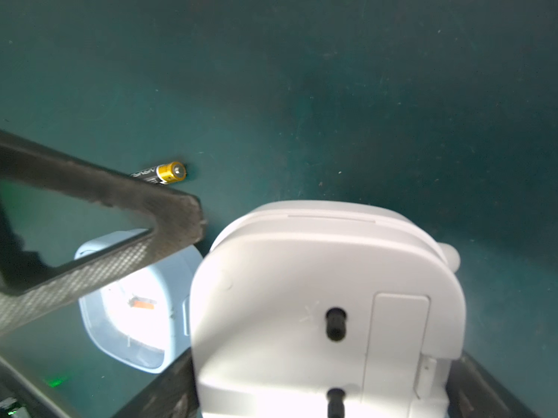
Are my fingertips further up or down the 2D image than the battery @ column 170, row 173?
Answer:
Down.
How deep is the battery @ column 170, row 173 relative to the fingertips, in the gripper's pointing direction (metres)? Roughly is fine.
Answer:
0.12 metres.
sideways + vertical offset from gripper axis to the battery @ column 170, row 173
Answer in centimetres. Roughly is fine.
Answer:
Left by 11 centimetres, up by 3 centimetres.
